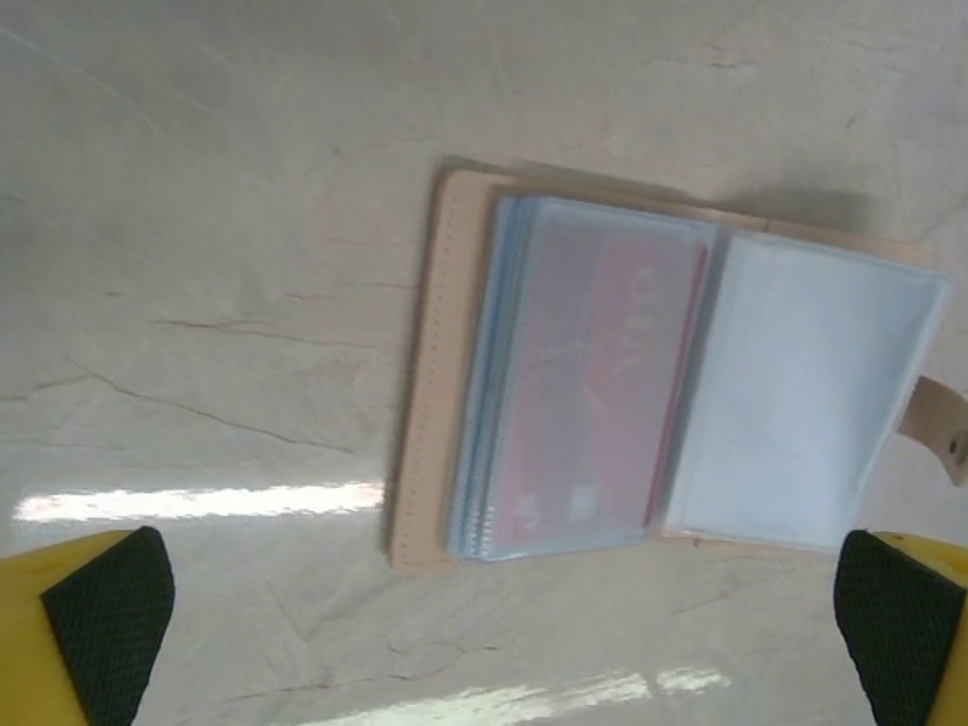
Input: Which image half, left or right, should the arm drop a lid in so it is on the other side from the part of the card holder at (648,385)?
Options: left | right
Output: left
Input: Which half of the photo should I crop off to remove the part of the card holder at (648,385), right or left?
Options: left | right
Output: right
